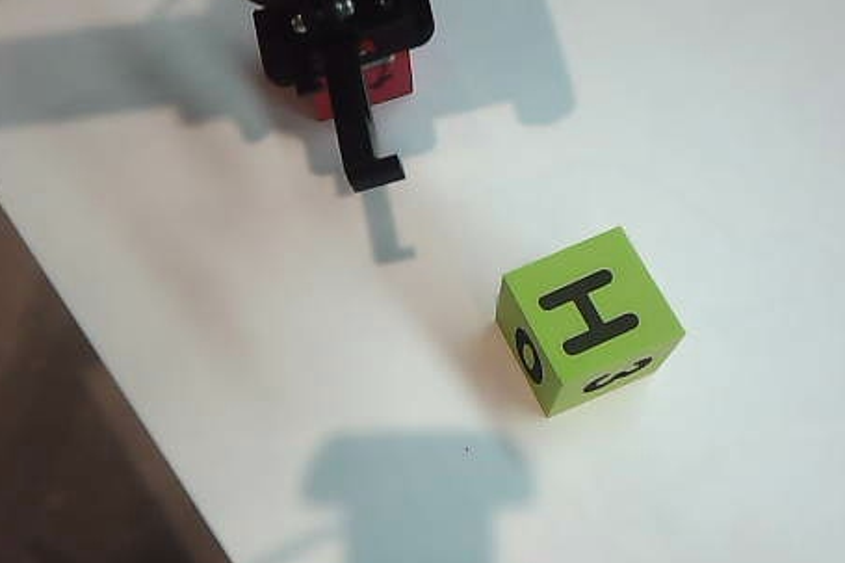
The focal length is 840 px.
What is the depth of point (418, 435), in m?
0.36
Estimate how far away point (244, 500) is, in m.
0.35
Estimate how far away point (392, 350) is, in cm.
37.3
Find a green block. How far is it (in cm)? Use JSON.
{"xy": [589, 326], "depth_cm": 32.0}
